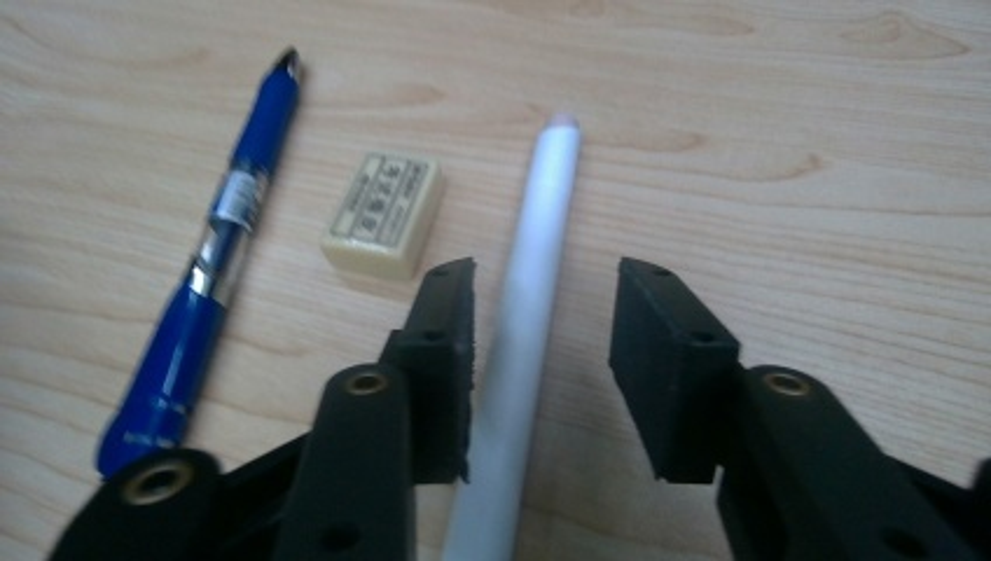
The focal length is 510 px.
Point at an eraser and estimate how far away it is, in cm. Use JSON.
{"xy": [372, 239], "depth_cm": 12.6}
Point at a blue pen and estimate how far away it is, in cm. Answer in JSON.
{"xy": [146, 428], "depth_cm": 10.9}
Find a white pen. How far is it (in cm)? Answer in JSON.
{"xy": [494, 499], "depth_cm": 9.7}
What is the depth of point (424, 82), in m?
0.172
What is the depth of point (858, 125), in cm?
15.4
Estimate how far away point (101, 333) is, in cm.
13.0
